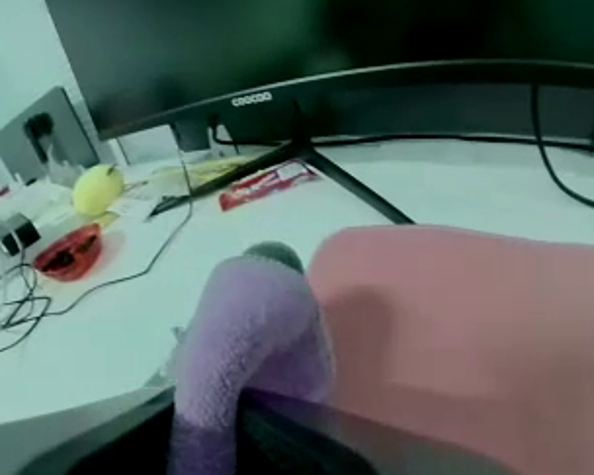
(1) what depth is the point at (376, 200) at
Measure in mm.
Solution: ~292 millimeters.
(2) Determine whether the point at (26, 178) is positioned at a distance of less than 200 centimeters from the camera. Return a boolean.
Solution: True
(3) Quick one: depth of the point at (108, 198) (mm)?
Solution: ~395 millimeters.
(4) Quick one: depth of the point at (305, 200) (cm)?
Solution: ~33.1 centimeters.
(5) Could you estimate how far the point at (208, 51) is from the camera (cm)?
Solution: ~27.5 centimeters.
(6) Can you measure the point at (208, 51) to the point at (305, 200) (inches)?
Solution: ~7.5 inches.
